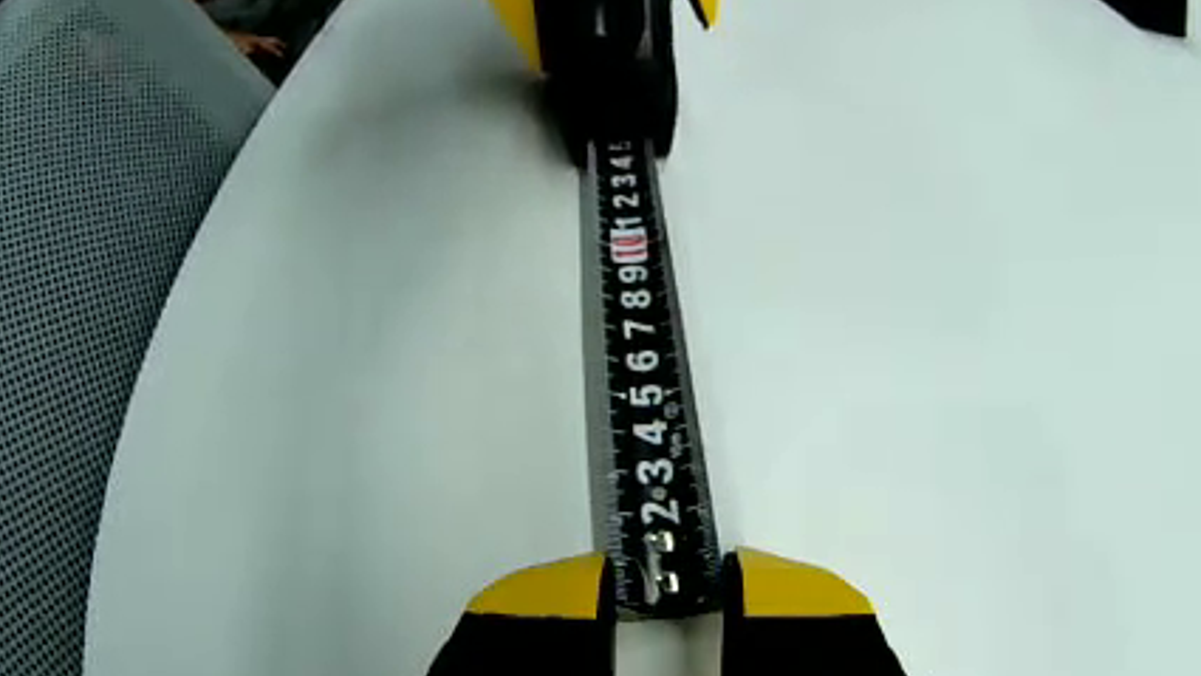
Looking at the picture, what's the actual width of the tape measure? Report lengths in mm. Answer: The tape measure: about 25 mm.
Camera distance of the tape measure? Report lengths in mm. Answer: That's 118 mm.
